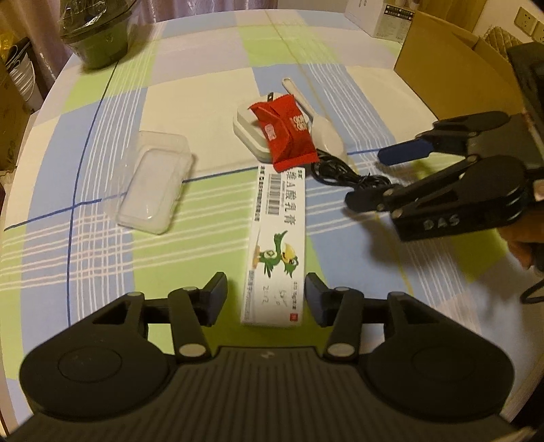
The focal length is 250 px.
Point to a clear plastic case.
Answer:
(153, 183)

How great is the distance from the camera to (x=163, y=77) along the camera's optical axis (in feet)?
0.955

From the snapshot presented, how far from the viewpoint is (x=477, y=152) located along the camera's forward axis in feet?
0.403

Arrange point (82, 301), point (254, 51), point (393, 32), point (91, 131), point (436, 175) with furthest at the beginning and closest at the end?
1. point (393, 32)
2. point (254, 51)
3. point (91, 131)
4. point (82, 301)
5. point (436, 175)

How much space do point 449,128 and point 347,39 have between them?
343mm

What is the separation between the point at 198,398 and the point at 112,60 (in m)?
0.469

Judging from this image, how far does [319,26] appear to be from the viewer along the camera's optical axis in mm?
403

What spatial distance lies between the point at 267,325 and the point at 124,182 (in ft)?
0.604

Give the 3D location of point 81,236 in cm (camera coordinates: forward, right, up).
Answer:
(18.9, -17.2, -1.7)

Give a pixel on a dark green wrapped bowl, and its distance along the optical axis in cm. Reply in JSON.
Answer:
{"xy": [99, 37], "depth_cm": 24.4}

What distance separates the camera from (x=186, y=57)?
31.7cm

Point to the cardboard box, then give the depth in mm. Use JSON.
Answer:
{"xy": [442, 68], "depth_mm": 248}

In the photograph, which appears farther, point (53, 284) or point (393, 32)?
point (393, 32)

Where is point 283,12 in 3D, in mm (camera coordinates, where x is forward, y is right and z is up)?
(432, 36, 461)

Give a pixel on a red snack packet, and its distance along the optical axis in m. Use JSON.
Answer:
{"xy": [289, 133], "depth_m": 0.197}

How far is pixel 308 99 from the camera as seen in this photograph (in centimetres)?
28.3

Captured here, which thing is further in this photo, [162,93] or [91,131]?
[162,93]

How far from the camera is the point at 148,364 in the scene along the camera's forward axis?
5.1cm

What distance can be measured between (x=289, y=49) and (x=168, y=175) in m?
0.289

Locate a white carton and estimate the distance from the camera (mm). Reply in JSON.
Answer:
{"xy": [380, 17], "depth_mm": 362}

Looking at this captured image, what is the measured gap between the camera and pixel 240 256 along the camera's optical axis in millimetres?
194

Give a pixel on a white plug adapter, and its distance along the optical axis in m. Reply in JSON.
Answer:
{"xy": [248, 129], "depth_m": 0.227}

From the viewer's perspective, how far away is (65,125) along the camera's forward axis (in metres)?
0.247
